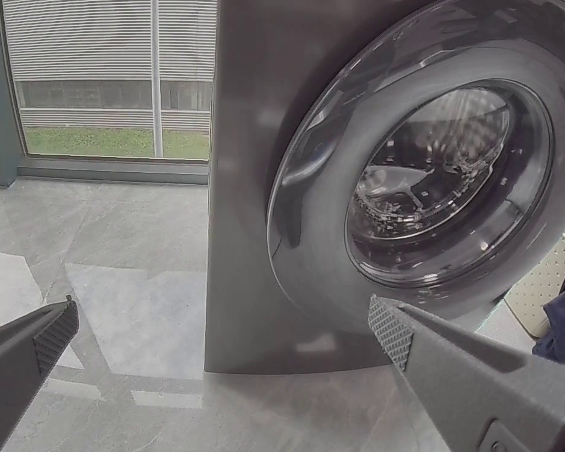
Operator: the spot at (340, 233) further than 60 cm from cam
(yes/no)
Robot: no
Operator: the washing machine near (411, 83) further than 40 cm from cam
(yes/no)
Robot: no
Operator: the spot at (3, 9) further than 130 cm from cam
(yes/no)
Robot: no
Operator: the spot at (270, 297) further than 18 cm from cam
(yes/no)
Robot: yes
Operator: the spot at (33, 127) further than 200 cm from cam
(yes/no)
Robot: no
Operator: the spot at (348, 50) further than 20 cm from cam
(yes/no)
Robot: yes
